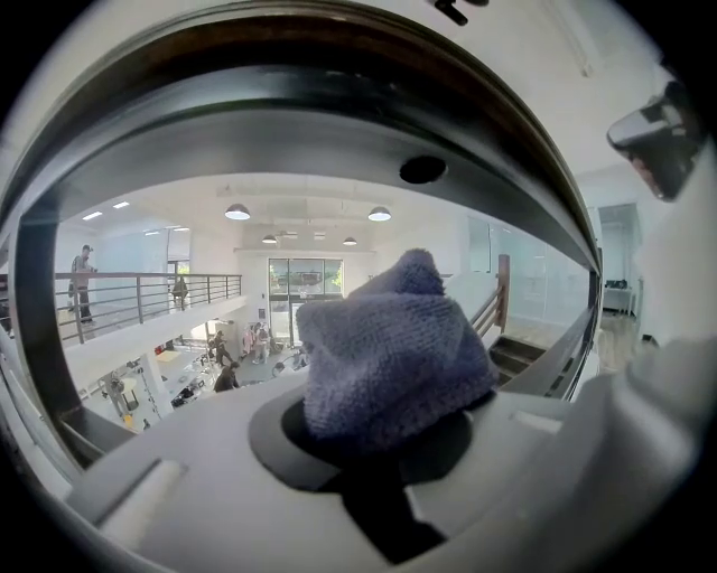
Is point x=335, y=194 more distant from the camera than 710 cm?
No
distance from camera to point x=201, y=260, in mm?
The distance from the camera to point x=201, y=260 is 3008 mm.
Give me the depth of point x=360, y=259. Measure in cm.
Seen from the camera, point x=360, y=259 lies at a depth of 608.9 cm.
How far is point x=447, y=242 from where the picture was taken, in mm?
The range from the camera to point x=447, y=242 is 2668 mm.
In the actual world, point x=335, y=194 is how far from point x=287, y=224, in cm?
Measured in 3D, the distance from point x=335, y=194 to point x=287, y=224 is 232.7 cm.
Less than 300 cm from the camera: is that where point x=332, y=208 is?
No
